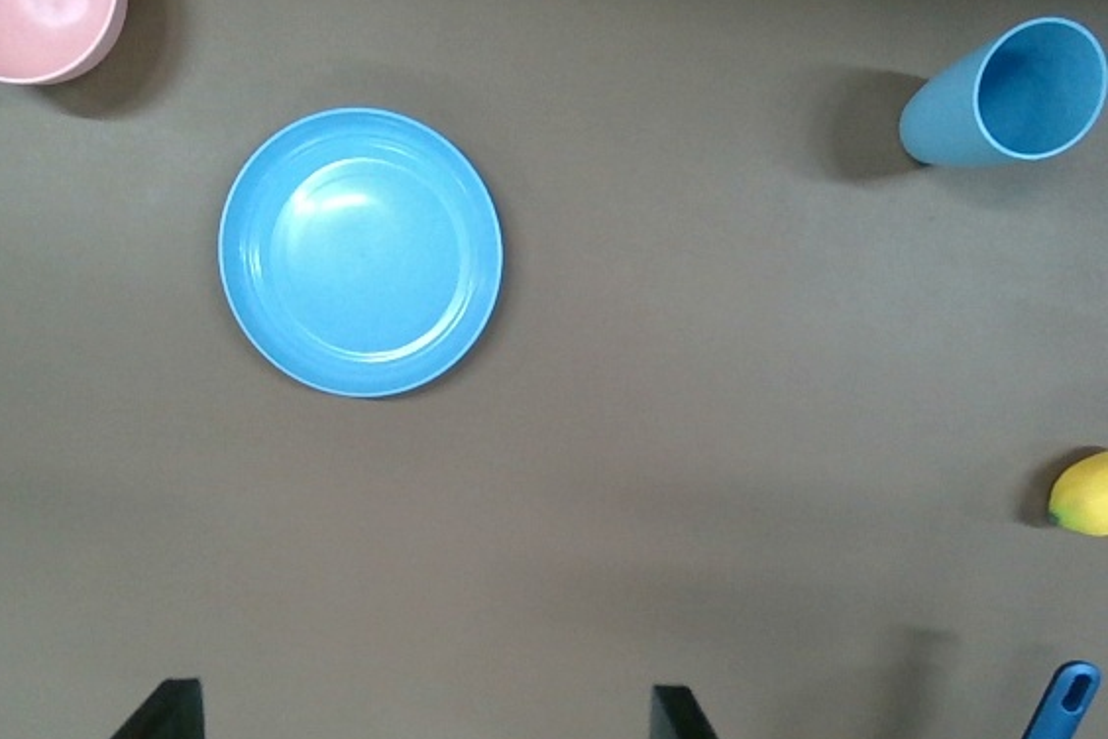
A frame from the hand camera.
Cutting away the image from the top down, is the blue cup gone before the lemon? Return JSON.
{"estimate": "yes"}
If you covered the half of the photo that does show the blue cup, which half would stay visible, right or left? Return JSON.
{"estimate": "left"}
